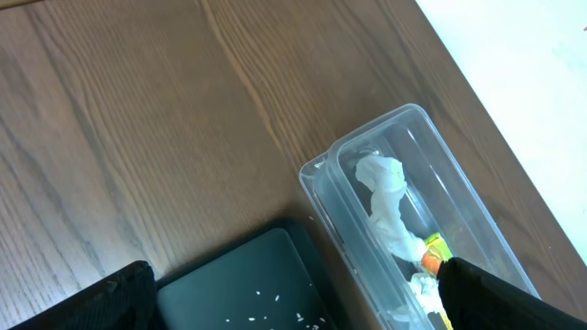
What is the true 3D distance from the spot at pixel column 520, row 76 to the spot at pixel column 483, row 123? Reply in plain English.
The spot at pixel column 483, row 123 lies at a distance from the spot at pixel column 520, row 76 of about 86 mm.
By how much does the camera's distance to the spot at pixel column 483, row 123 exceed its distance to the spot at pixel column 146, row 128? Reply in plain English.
The extra depth of the spot at pixel column 483, row 123 over the spot at pixel column 146, row 128 is 144 mm.
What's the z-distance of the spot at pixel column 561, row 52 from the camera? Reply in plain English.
In this image, the depth of the spot at pixel column 561, row 52 is roughly 398 mm.
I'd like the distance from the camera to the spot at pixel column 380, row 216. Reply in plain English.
The spot at pixel column 380, row 216 sits 385 mm from the camera.
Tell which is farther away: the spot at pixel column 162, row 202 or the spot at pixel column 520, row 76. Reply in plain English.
Checking the spot at pixel column 162, row 202 against the spot at pixel column 520, row 76, the farther from the camera turns out to be the spot at pixel column 520, row 76.
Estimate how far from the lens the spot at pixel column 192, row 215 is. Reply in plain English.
The spot at pixel column 192, row 215 has a depth from the camera of 352 mm.
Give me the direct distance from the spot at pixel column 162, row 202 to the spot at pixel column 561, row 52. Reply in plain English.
Going straight from the spot at pixel column 162, row 202 to the spot at pixel column 561, row 52 covers 533 mm.
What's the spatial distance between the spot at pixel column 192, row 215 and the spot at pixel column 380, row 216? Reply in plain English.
From the spot at pixel column 192, row 215 to the spot at pixel column 380, row 216 it is 227 mm.
